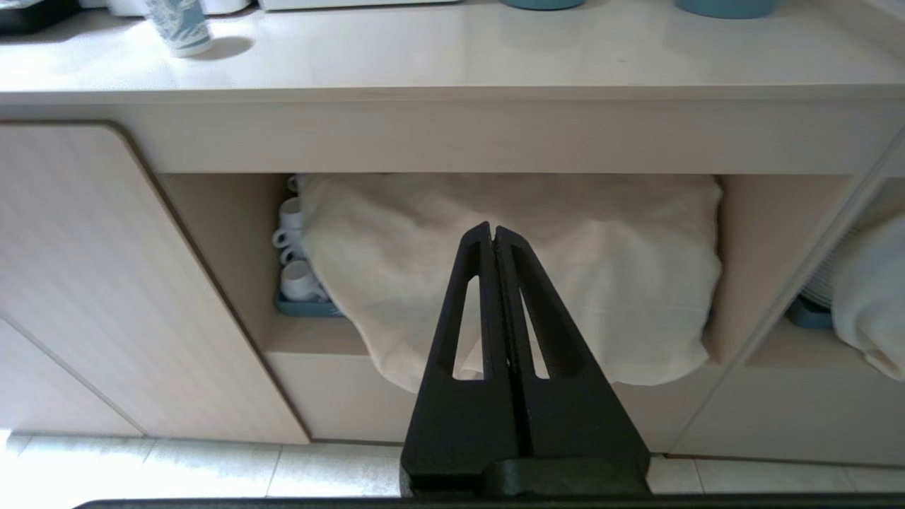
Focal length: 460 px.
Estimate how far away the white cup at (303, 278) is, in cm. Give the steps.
Real size ≈ 7.3 cm
Opposite edges: (303, 301), (304, 262)
Apparent size = √((304 - 303)² + (301 - 262)²) = 39 px
Depth = focal length · real size / apparent size = 460 · 7.3 / 39 = 86.1 cm
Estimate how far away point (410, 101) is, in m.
0.463
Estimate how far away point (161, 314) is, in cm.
73.9
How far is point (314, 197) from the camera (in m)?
0.822
